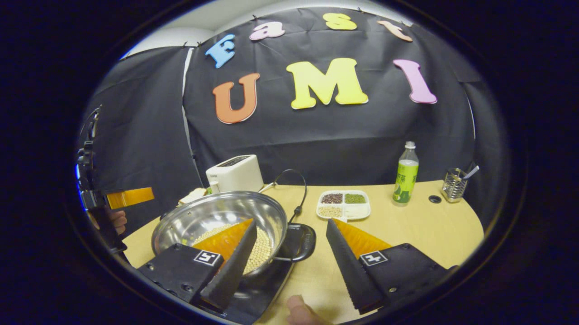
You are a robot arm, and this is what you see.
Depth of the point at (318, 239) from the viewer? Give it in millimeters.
Roughly 290 millimeters from the viewpoint.
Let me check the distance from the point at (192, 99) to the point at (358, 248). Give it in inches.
roughly 39.7 inches
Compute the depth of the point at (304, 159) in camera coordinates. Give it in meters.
It's roughly 0.677 meters from the lens.
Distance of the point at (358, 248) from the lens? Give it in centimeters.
It's roughly 8.1 centimeters from the lens.
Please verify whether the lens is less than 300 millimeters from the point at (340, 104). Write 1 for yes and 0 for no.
0
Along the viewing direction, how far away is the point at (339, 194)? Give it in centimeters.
46.0 centimeters.
